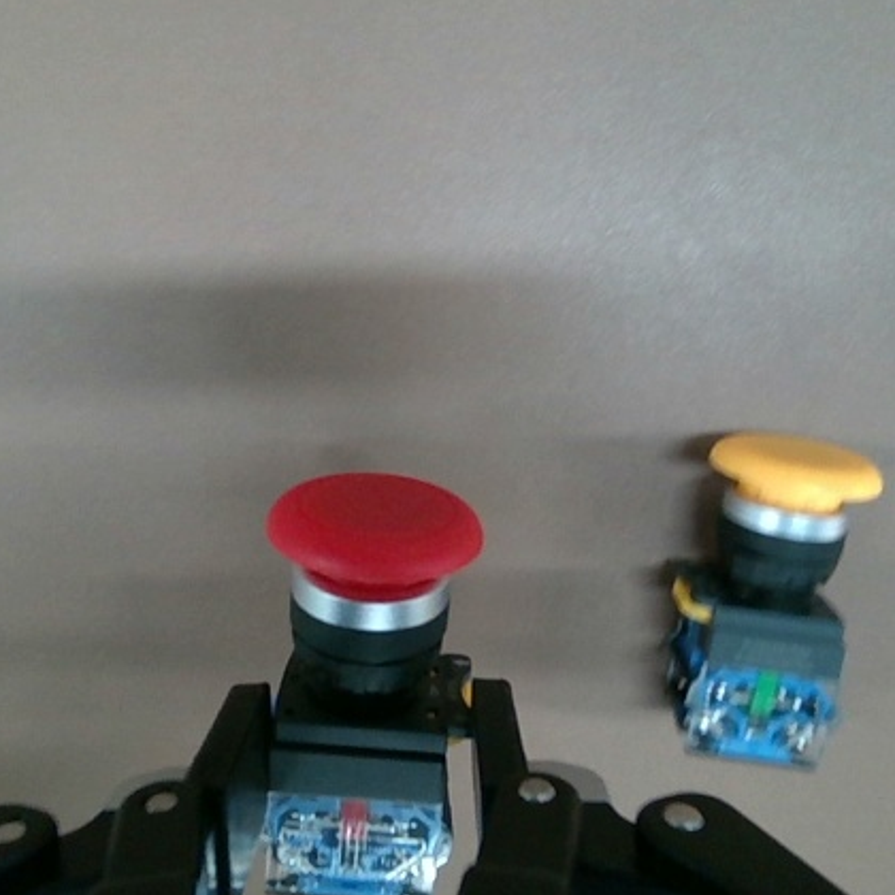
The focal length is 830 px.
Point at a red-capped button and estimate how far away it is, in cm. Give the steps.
Location: (378, 538)
Edge pixels: (269, 537), (482, 537)
Span in pixels = 482 - 269 = 213 px
True span ≈ 3.6 cm
Distance from the camera = focal length × true span / span in pixels = 830 × 3.6 / 213 = 14.0 cm
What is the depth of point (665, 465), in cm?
21.4
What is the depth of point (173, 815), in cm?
11.2
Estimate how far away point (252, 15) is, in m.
0.20
